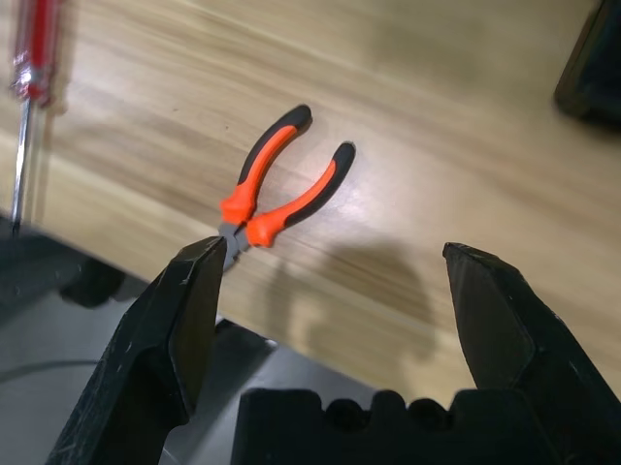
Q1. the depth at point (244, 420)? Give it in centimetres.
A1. The camera is 6.1cm from point (244, 420).

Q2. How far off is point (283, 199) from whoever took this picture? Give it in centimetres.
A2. It's about 27.3cm away.

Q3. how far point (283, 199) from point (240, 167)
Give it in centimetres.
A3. 3.9cm or so.

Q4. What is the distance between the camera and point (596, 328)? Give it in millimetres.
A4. Close to 260mm.

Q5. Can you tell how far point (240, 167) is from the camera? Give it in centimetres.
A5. Depth: 27.6cm.

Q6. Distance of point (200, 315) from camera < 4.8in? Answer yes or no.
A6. Yes

